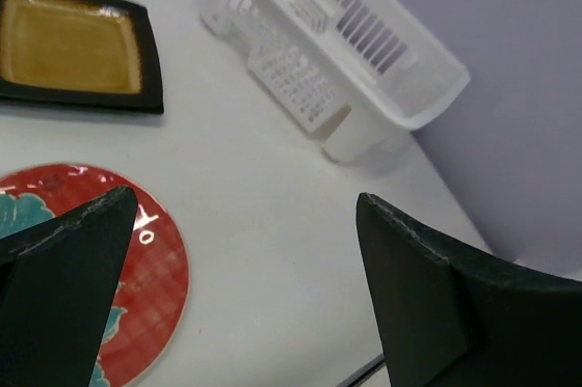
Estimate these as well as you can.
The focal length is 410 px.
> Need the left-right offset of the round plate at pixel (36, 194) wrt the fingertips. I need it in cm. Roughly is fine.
Best guess: 20 cm to the left.
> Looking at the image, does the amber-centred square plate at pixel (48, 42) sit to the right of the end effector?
No
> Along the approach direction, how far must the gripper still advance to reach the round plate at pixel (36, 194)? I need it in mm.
129 mm.
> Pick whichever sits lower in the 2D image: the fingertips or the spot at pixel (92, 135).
The fingertips are lower in the 2D image.
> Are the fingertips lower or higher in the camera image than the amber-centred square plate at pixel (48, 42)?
In the camera image, the fingertips appear lower than the amber-centred square plate at pixel (48, 42).
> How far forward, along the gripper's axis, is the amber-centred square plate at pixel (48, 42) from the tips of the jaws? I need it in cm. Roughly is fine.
Approx. 33 cm.
